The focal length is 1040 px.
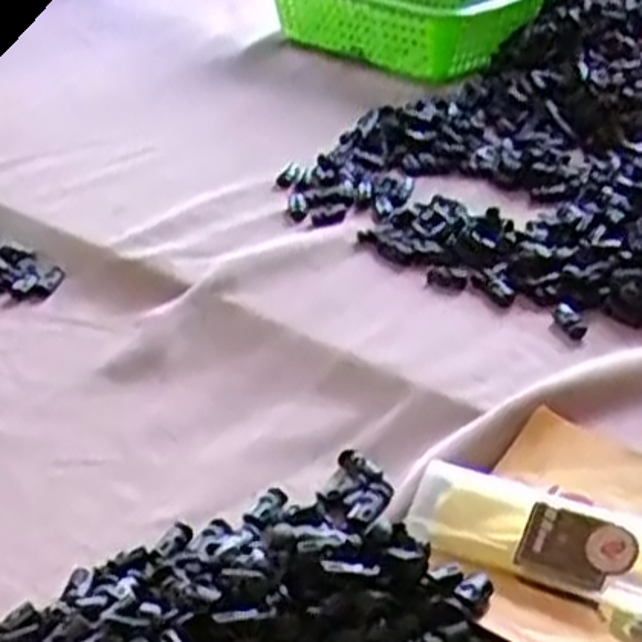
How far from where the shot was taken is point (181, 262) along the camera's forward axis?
0.741m

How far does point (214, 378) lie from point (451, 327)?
0.156 metres

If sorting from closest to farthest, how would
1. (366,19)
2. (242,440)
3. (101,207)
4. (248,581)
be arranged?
(248,581)
(242,440)
(101,207)
(366,19)

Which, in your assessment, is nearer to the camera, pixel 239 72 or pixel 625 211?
pixel 625 211

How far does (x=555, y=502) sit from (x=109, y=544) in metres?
0.224

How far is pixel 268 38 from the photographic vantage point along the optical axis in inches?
47.64

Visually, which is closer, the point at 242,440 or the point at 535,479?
the point at 535,479

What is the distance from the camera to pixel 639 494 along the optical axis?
20.41 inches

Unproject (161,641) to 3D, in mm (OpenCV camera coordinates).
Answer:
(-65, 130, 417)

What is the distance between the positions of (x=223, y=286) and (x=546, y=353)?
22.2 centimetres

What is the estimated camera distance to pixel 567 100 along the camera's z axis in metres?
0.960

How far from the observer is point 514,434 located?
553 millimetres

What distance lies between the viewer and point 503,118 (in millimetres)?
963

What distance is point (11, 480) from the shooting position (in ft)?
1.868

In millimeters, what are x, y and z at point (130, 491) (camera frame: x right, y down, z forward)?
(-103, 92, 558)

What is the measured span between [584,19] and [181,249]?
1.724 feet

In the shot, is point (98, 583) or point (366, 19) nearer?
point (98, 583)

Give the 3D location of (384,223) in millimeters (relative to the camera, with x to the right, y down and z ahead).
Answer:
(47, -72, 777)

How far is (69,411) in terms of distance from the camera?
2.046 feet

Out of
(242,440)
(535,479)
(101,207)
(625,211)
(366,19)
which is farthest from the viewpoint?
(366,19)

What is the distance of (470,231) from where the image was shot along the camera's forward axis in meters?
0.728

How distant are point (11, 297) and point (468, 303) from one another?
0.320 m

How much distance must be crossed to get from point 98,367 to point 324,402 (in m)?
0.150
